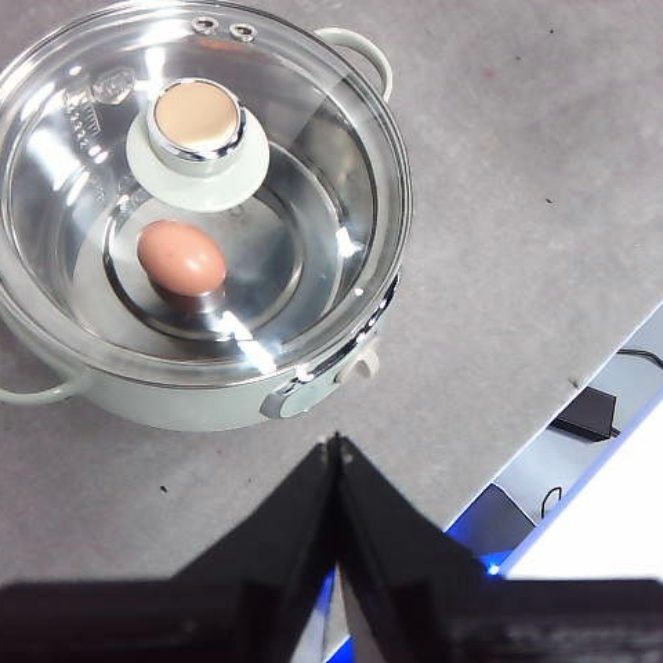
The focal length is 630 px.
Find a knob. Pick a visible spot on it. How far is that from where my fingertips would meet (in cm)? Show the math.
Where the fingertips would meet: pixel (334, 458), depth ≈ 13.3 cm
Knob: pixel (198, 123), depth ≈ 30.1 cm
Ahead = object depth - fingertip depth = 30.1 - 13.3 = 16.8 cm
Right of the fingertips ≈ -6.5 cm
Down from the fingertips ≈ -12.7 cm
Straight-line distance = √(ahead² + right² + down²) = √(16.8² + (-6.5)² + (-12.7)²) = 22.0 cm
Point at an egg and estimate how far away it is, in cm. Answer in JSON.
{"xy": [180, 257], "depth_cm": 39.4}
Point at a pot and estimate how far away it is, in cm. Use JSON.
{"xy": [180, 401], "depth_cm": 33.4}
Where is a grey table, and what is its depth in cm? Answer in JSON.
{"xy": [546, 207], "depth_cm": 55.0}
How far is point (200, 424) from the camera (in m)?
0.382
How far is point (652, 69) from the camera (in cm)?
61.9
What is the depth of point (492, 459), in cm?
47.1
